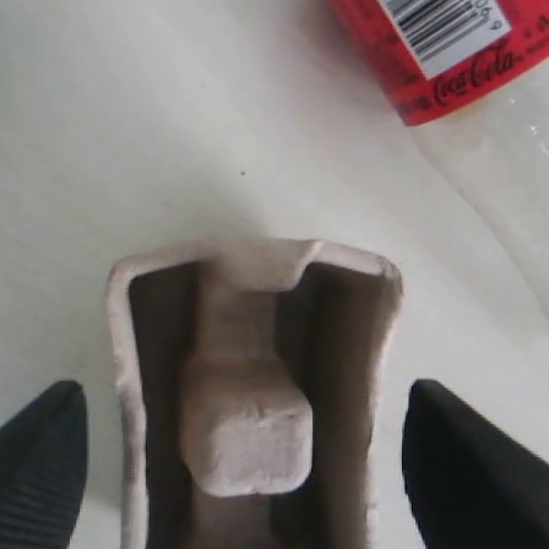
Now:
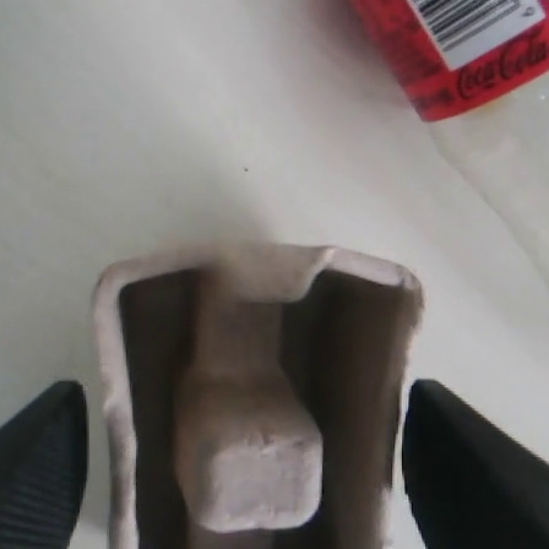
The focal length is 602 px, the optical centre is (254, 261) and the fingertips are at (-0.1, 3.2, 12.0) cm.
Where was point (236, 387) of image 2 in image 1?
[234, 368]
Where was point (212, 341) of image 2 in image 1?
[213, 328]
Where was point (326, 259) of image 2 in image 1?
[314, 251]
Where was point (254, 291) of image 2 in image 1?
[250, 281]
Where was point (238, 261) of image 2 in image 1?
[235, 255]
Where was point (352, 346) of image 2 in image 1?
[339, 331]
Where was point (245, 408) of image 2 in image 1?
[243, 386]
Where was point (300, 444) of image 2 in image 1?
[292, 416]
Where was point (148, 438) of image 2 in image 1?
[155, 421]
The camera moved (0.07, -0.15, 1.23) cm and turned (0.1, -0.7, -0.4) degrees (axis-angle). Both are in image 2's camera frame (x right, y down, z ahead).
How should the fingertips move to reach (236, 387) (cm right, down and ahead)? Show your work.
In image 1: (234, 368)
Lens distortion: small
With the camera's turn undone = (234, 368) rotated by (-0.1, 0.7, 0.4) degrees = (241, 369)
Parallax in y = 369 − 387 = -18 px
Pixels from centre = 369 − 261 = 108 px
Depth = (focal length × move down − pixels from centre × move ahead) / parallax = (602 × (-0.15) − 108 × 1.23) / (-18) = (-90.3 − 132.84) / (-18) = -223.14 / (-18) = 12.4 cm
Right of the camera = (x − centre x) × depth / focal length = (236 − 254) × 12.4 / 602 = -0.4 cm
Down from the camera = (y − centre y) × depth / focal length = (387 − 261) × 12.4 / 602 = 2.6 cm
Offset = (right, down, depth) − fingertips = (-0.4, 2.6, 12.4) − (-0.1, 3.2, 12.0) = (-0.3, -0.6, 0.4) cm
Would closing now pinch that exact spot? maybe
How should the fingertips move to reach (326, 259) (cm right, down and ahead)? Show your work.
In image 1: (314, 251)
Lens distortion: small
With the camera's turn undone = (314, 251) rotated by (-0.1, 0.7, 0.4) degrees = (322, 252)
Parallax in y = 252 − 259 = -7 px, too small to triangulate
Estimated depth ≈ 11.4 cm
Right of the camera = (x − centre x) × depth / focal length = (326 − 254) × 11.4 / 602 = 1.4 cm
Down from the camera = (y − centre y) × depth / focal length = (259 − 261) × 11.4 / 602 = 0.0 cm
Offset = (right, down, depth) − fingertips = (1.4, 0.0, 11.4) − (-0.1, 3.2, 12.0) = (1.5, -3.2, -0.6) cm
Would closing now pinch that exact spot? no
